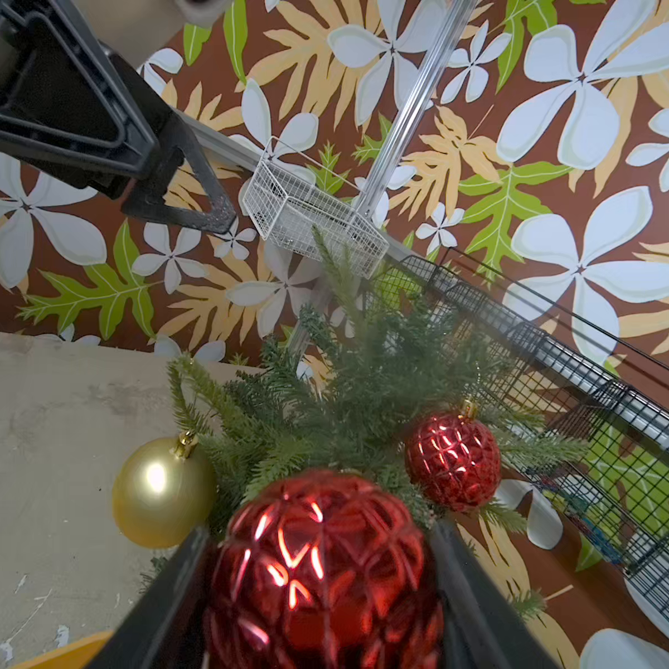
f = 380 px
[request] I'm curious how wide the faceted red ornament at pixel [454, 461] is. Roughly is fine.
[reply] 2 inches
